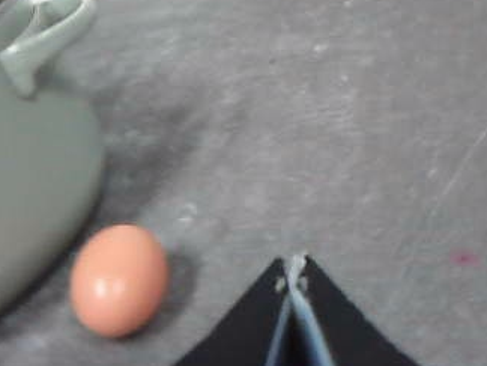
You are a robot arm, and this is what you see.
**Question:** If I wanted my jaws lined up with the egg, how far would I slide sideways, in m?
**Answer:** Left: 0.077 metres.

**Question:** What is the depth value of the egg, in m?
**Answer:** Approx. 0.302 metres.

